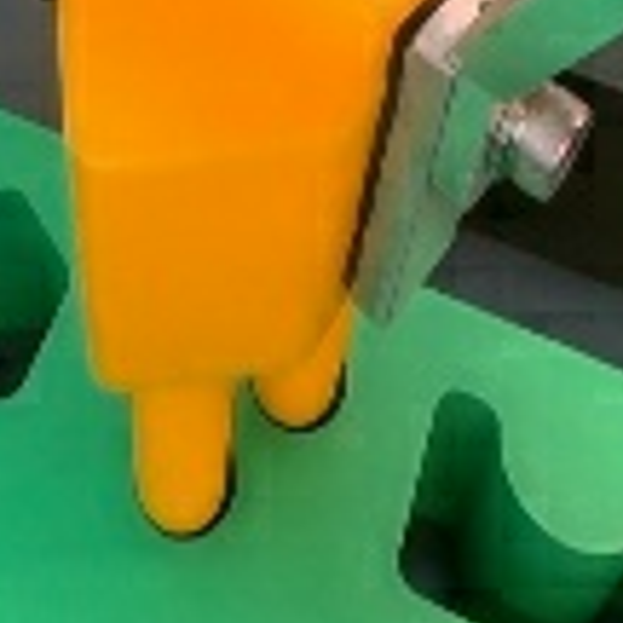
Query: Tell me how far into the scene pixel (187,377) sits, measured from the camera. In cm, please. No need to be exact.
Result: The range from the camera to pixel (187,377) is 14 cm.
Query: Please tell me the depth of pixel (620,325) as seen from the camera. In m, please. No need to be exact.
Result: The camera is separated from pixel (620,325) by 0.28 m.
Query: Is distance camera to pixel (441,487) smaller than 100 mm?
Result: No
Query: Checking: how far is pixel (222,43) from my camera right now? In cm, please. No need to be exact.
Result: Measured from the camera, pixel (222,43) is 11 cm away.
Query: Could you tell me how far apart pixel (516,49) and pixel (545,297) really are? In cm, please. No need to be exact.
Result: The 3D distance between pixel (516,49) and pixel (545,297) comes to 18 cm.
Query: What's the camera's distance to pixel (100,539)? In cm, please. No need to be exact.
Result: The distance between the lens and pixel (100,539) is 19 cm.
